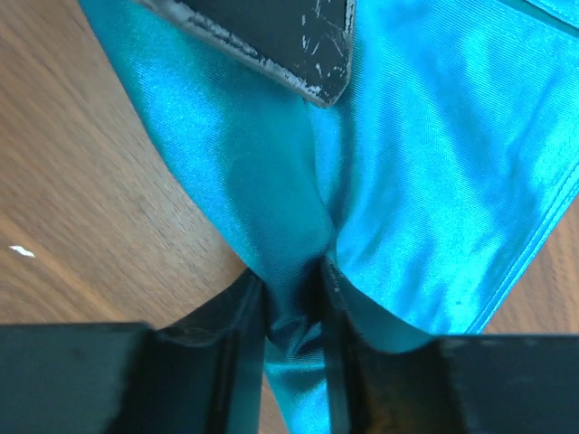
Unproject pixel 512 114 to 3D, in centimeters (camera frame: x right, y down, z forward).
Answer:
(8.2, -4.1, 13.4)

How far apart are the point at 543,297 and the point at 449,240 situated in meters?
0.06

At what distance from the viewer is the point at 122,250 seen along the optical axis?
14.7 cm

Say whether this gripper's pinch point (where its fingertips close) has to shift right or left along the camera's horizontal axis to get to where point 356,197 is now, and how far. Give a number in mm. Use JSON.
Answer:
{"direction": "right", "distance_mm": 25}

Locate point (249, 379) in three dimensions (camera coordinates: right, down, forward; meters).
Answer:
(-0.012, 0.038, 0.087)

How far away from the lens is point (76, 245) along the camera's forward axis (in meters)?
0.14

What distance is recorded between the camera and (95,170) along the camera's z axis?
13.4 cm

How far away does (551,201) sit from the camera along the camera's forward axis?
148mm

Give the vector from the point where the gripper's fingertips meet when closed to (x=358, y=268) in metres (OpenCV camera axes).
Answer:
(0.028, 0.002, 0.006)

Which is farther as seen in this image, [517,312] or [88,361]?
[517,312]

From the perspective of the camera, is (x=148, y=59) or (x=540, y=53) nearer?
(x=148, y=59)

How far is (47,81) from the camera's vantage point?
12.2cm

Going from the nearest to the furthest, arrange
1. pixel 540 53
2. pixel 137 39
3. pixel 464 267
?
pixel 137 39, pixel 540 53, pixel 464 267

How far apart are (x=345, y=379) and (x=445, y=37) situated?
0.12m

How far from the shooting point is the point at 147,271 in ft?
0.50

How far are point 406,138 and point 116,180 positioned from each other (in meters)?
0.11

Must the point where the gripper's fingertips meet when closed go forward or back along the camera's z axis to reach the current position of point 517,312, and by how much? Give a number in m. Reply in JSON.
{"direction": "forward", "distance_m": 0.021}

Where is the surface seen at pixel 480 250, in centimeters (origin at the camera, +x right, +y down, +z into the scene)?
(8.1, 1.2, 15.5)

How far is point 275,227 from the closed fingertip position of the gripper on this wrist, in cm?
3.5

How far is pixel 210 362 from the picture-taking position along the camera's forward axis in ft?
0.16

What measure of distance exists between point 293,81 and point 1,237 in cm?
13.7

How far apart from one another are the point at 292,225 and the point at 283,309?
31 mm

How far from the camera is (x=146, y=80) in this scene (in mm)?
96

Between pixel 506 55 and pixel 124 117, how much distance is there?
0.458ft

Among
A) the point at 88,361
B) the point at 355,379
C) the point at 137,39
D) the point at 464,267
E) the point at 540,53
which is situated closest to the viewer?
the point at 88,361

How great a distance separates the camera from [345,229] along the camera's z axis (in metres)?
0.15

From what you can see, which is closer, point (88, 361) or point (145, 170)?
point (88, 361)
